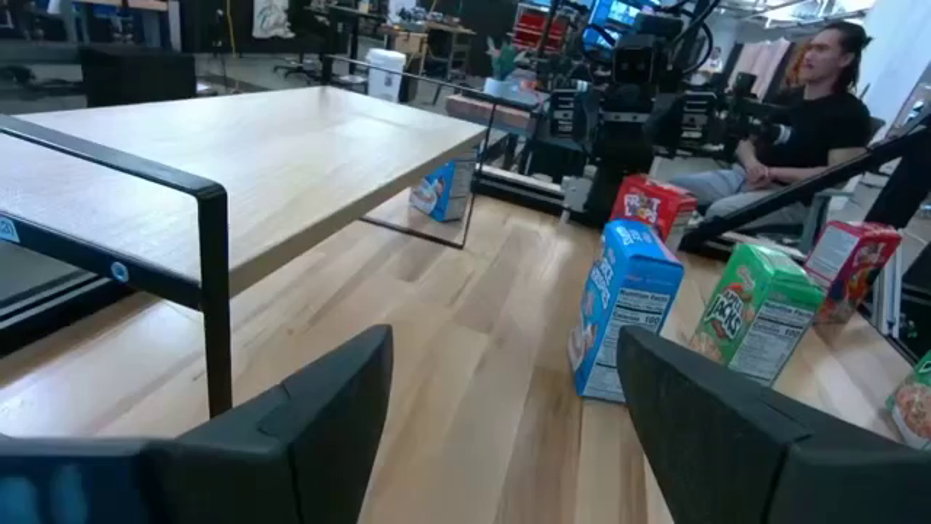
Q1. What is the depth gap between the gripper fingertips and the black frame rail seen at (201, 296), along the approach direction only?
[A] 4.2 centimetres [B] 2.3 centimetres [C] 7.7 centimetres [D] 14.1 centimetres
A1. A

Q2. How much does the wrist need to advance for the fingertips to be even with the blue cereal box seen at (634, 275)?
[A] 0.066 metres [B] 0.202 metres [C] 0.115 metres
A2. B

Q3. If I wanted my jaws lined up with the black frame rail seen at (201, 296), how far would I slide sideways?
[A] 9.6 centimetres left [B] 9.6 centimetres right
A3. A

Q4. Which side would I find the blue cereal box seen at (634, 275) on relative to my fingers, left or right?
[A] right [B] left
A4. A

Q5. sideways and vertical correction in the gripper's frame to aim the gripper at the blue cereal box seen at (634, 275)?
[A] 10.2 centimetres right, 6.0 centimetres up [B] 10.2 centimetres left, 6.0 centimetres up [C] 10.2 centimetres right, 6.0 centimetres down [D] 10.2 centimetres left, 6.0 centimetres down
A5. C

